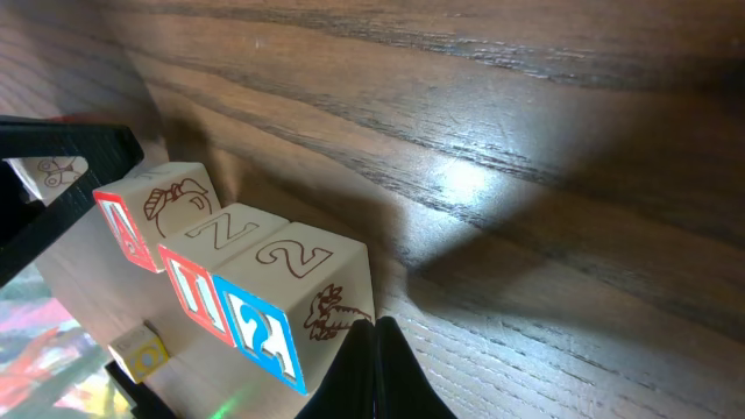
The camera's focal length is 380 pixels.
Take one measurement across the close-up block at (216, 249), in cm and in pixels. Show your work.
Actual size ≈ 3.9 cm
Opposite edges: (188, 315), (236, 204)
Size in pixels = sqrt((236 - 188)^2 + (315 - 204)^2) = 121 px
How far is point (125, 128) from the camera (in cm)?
14.1
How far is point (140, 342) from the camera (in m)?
0.309
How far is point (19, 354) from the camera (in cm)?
95.7
